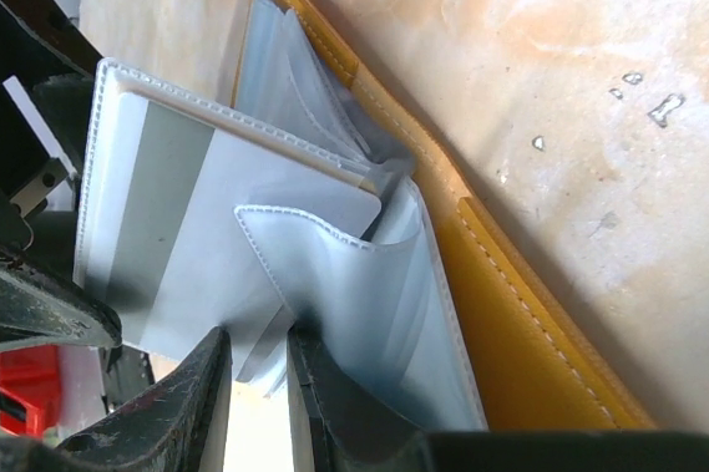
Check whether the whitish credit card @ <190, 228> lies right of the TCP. no
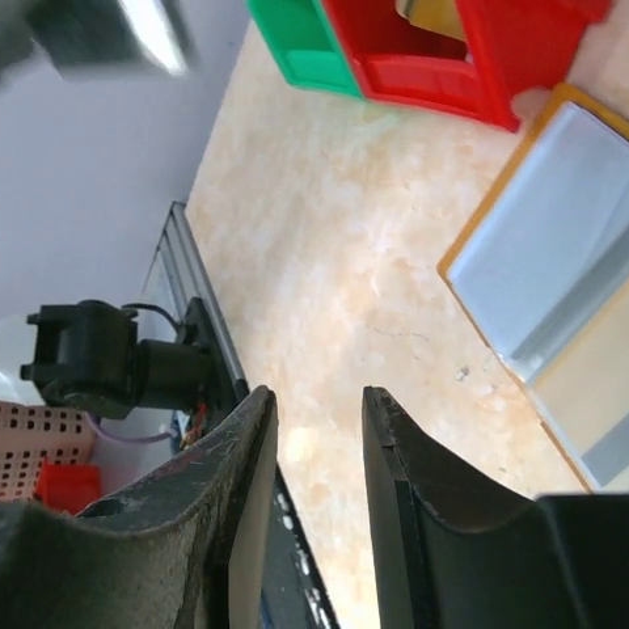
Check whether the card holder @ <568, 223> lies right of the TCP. yes
